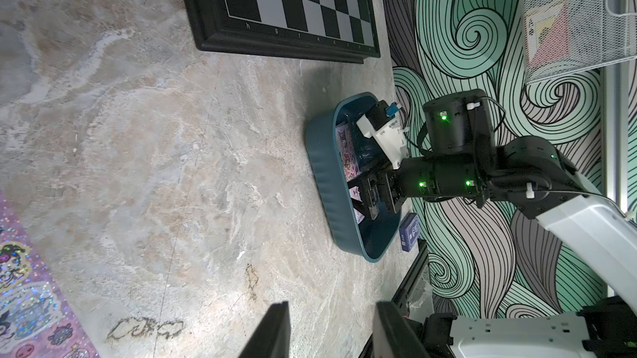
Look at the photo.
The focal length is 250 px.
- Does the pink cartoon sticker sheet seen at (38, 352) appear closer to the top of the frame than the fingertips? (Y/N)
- N.
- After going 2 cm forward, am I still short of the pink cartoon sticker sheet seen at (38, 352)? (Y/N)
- Y
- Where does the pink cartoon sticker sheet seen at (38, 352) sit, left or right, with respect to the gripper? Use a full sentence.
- Relative to the gripper, the pink cartoon sticker sheet seen at (38, 352) is on the left.
